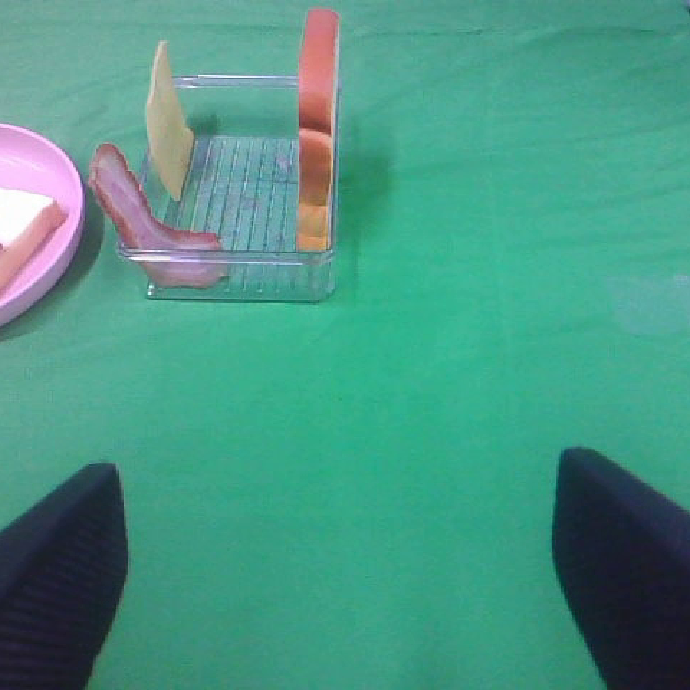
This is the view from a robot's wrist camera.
**Question:** Looking at this frame, should the TCP go left to align with the bacon strip @ (115, 186)? Answer yes or no.
**Answer:** Yes

**Question:** how far forward along the tool axis is the bacon strip @ (115, 186) relative to the finger tips
**Answer:** About 13.2 inches

